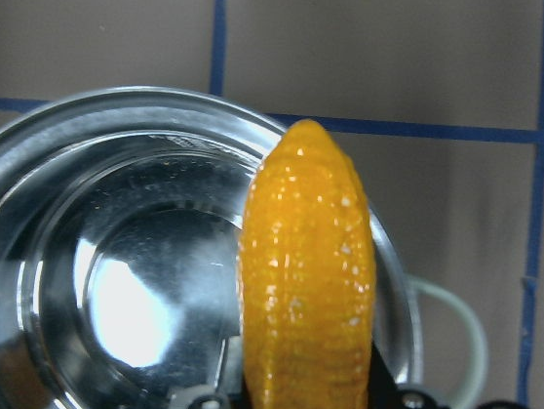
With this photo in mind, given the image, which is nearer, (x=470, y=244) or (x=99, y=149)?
(x=99, y=149)

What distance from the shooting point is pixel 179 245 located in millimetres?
300

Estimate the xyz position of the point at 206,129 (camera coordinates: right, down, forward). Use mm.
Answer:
(-31, -35, 209)

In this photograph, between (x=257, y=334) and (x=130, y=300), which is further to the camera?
(x=130, y=300)

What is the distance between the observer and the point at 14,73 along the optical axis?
12.73 inches

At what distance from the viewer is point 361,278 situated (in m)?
0.14

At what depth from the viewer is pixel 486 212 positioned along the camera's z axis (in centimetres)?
33.4

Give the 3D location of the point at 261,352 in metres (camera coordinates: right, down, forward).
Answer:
(-0.003, 0.045, 0.138)

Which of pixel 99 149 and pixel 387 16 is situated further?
pixel 387 16

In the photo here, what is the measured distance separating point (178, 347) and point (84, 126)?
0.16 metres

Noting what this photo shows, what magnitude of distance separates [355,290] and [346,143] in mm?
206

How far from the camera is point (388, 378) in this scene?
128 mm

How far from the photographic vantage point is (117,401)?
291 millimetres

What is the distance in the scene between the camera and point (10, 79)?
323mm

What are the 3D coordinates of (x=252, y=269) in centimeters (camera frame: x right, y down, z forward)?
(-0.6, 2.1, 14.6)

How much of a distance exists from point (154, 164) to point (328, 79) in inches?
5.64

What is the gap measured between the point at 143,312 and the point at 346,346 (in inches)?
7.87

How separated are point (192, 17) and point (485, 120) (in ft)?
0.74

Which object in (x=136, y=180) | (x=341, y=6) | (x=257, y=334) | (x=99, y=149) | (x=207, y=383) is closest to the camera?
(x=257, y=334)

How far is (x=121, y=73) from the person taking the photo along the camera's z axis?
32.5 cm

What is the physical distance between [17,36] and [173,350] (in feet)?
0.82

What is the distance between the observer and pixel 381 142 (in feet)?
1.08

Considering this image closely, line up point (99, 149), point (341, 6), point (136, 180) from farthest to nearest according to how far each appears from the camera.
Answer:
1. point (341, 6)
2. point (136, 180)
3. point (99, 149)
